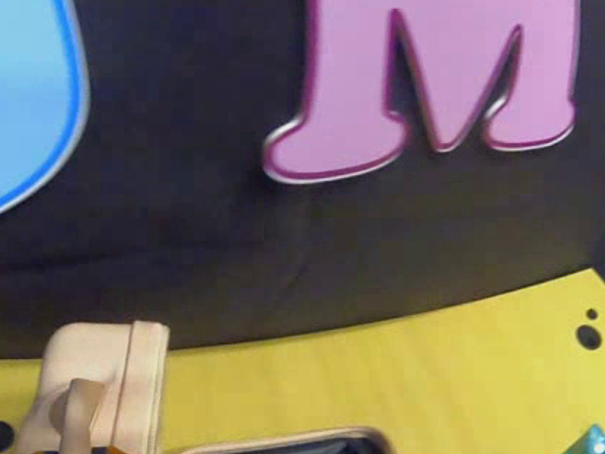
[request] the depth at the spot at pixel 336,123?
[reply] 0.318 metres
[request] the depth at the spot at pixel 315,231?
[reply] 0.405 metres
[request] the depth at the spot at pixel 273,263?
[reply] 0.424 metres
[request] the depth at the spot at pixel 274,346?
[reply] 0.594 metres
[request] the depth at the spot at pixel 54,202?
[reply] 0.279 metres
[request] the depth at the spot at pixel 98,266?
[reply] 0.348 metres
